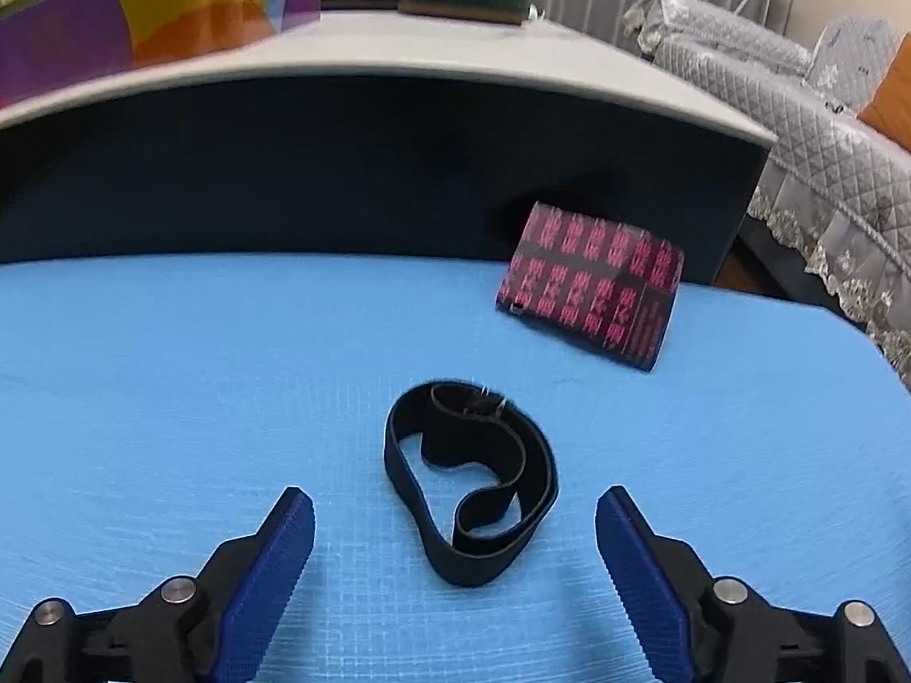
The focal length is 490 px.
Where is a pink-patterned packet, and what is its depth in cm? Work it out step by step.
Location: (590, 291)
Endpoints: (516, 248), (671, 312)
Span in the image = √((671 - 516)² + (312 - 248)²) = 168 px
True span ≈ 7.6 cm
Distance = focal length × true span / span in the image = 490 × 7.6 / 168 = 22.2 cm
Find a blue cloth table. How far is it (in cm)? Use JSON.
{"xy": [62, 407], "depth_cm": 15.3}
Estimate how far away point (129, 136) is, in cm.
18.1
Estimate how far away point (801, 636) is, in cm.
6.1
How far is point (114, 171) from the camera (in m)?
0.192
